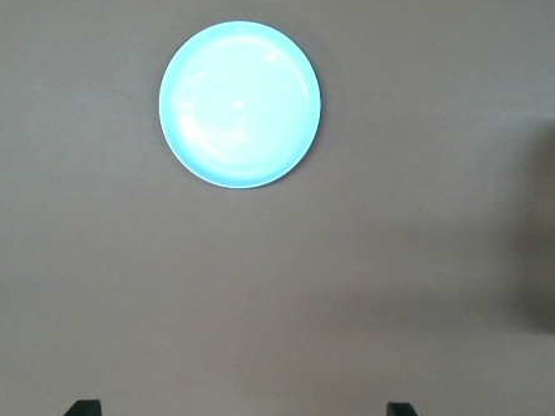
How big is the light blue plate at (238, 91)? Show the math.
Real size: about 18.5 cm
Opposite edges: (240, 21), (240, 187)
Size in the image = 187 - 21 = 166 px
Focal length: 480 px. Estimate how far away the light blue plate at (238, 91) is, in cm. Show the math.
Distance = focal length * real size / size in the image = 480 * 18.5 / 166 = 53.5 cm
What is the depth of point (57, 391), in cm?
63.5
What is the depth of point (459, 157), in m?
0.563
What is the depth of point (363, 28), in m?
0.547
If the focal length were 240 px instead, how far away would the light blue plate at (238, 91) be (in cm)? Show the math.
Distance = focal length * real size / size in the image = 240 * 18.5 / 166 = 26.7 cm
